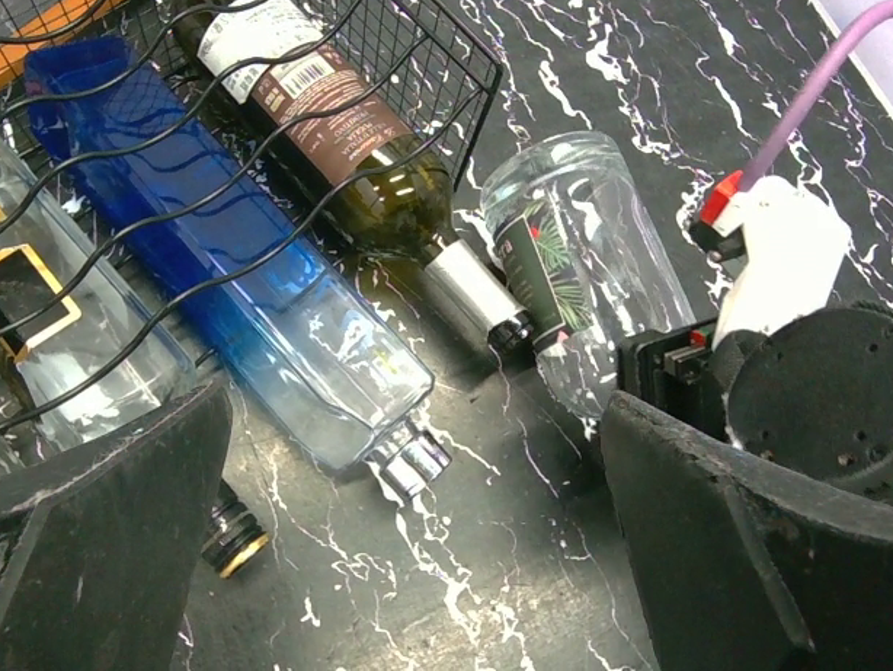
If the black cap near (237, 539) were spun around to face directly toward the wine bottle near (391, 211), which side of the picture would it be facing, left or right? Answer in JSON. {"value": "right"}
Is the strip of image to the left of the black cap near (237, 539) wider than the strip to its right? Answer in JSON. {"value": "no"}
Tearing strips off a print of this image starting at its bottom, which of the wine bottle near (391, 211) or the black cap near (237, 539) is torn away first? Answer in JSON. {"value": "the black cap"}
